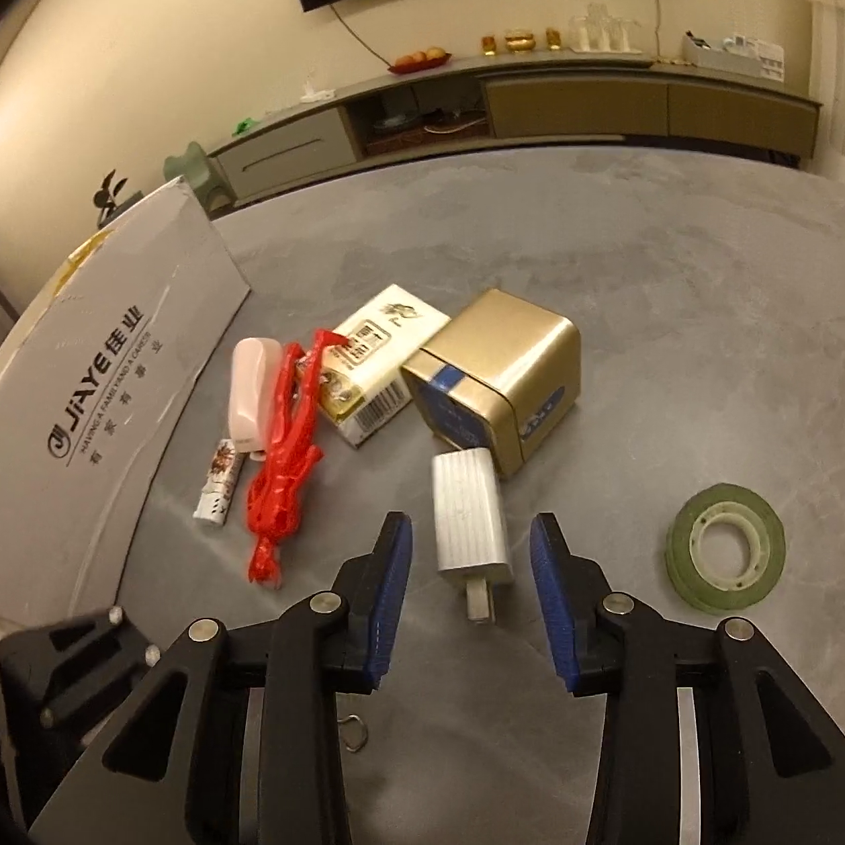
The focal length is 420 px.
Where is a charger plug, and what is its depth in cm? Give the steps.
Pixel: (473, 514)
Edges: (436, 542), (505, 531)
Apparent size = sqrt((505 - 436)^2 + (542 - 531)^2) = 70 px
Actual size: about 2.2 cm
Depth = focal length * actual size / apparent size = 420 * 2.2 / 70 = 13.2 cm
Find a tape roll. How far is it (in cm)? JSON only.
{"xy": [728, 554], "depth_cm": 12.8}
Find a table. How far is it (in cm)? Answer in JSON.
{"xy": [672, 295], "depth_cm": 20.7}
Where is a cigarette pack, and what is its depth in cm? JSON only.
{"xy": [377, 369], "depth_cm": 18.1}
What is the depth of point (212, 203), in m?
1.514
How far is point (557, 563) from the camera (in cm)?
9.1
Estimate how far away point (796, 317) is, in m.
0.181
